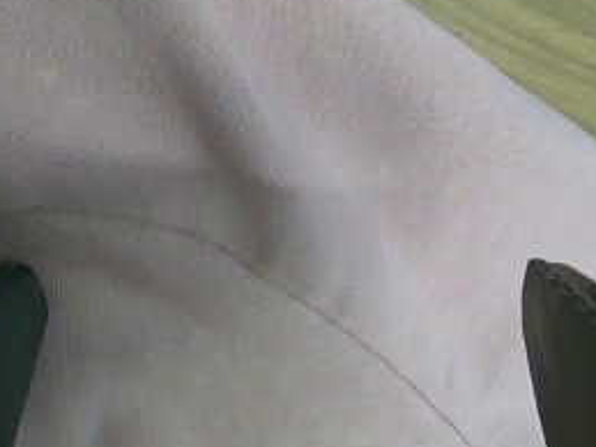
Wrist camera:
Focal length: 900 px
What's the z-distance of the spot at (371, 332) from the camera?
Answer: 0.199 meters
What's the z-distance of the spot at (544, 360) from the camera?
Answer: 0.136 meters
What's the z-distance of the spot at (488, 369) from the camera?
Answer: 0.229 meters
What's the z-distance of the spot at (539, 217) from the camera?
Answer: 0.223 meters
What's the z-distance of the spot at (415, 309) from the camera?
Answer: 0.206 meters
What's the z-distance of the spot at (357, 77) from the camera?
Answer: 0.174 meters
